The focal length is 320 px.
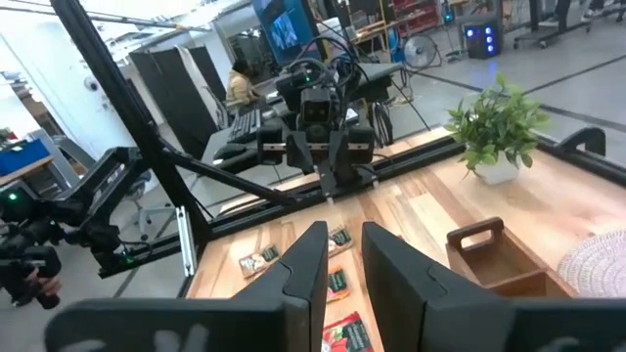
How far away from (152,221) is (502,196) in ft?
10.845

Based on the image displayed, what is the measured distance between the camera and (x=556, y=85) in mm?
2879

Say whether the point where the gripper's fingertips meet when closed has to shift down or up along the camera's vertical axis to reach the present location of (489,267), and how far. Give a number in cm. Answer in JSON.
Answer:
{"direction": "down", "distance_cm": 9.6}

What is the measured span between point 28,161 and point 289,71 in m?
3.956

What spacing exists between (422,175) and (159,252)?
630 millimetres

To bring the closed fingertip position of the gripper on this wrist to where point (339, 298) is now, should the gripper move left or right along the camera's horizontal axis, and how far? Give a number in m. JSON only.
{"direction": "right", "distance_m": 0.026}

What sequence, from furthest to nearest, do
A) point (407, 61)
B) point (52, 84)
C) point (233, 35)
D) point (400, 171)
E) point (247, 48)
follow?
point (407, 61) > point (233, 35) > point (247, 48) > point (52, 84) > point (400, 171)

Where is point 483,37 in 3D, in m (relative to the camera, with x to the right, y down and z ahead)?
(2.144, -1.780, 3.995)

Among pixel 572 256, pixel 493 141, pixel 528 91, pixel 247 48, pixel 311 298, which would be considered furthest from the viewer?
pixel 247 48

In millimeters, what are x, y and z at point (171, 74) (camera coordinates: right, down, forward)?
(-1763, -1280, 3915)

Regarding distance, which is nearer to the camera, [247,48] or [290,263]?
[290,263]

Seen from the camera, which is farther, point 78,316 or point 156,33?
point 156,33

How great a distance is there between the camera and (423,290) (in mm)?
62

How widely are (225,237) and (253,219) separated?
0.262ft

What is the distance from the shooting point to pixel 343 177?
0.712 metres

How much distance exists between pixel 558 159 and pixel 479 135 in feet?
0.520

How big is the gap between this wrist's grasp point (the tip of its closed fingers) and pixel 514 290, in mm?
321

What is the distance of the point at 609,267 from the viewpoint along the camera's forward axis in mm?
350

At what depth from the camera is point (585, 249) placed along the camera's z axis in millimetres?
381

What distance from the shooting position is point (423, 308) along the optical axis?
60 millimetres

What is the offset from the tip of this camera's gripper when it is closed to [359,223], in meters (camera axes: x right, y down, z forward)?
(0.075, 0.067, 0.496)

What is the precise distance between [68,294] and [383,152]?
302.6cm

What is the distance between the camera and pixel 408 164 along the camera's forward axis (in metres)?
0.709

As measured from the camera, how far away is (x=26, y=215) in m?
0.628

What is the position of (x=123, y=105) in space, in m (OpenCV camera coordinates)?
(-0.370, -0.142, 0.613)

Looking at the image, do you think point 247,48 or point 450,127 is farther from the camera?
point 247,48

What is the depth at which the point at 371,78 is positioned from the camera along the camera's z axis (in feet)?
3.524
